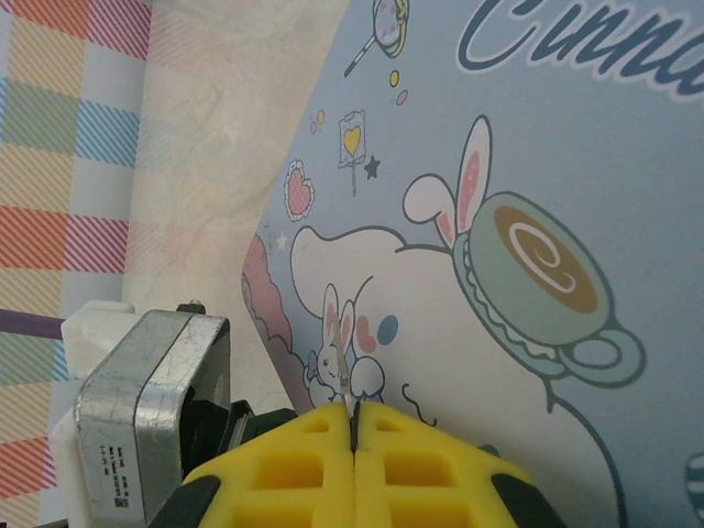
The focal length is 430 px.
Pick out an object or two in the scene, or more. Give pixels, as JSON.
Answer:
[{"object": "key", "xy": [345, 380]}]

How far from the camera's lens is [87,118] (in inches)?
25.97

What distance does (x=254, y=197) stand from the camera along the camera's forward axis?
0.327 metres

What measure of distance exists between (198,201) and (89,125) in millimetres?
381

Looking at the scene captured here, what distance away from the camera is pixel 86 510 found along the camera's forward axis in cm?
10.2

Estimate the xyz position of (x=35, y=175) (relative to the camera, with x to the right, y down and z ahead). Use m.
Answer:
(-0.456, -0.132, 0.627)

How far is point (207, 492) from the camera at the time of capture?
61 mm

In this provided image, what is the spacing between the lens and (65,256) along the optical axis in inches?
26.00

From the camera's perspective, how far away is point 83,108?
654mm

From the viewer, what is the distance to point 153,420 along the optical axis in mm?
92

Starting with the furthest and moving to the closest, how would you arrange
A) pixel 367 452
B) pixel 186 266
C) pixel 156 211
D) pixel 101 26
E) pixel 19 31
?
pixel 101 26 > pixel 19 31 > pixel 156 211 > pixel 186 266 > pixel 367 452

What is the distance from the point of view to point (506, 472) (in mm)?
64

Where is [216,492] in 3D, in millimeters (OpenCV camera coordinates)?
(-19, 32, 61)

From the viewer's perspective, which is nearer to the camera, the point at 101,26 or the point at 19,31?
the point at 19,31

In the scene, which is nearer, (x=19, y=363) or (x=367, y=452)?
(x=367, y=452)

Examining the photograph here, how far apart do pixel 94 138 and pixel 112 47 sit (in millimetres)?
145

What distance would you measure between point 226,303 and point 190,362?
25.6 centimetres

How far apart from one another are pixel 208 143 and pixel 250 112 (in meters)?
0.086
